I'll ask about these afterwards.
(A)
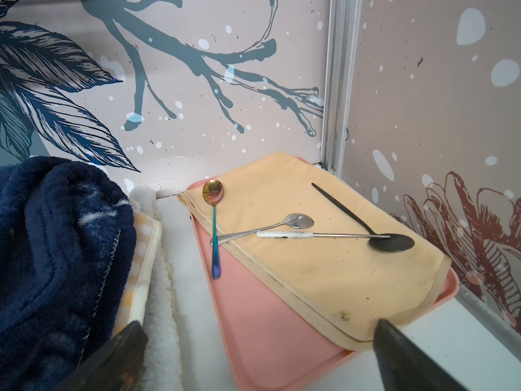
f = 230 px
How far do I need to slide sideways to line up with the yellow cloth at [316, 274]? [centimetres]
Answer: right: 7 centimetres
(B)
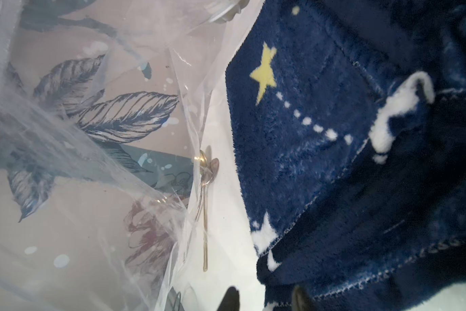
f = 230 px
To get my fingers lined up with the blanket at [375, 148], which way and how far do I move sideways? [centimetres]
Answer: right: 7 centimetres
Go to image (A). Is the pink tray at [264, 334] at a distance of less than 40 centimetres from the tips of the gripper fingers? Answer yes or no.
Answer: yes
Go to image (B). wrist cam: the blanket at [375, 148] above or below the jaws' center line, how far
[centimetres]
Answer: up: 3 centimetres
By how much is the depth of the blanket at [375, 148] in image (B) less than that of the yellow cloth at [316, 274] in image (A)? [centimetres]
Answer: 14 centimetres
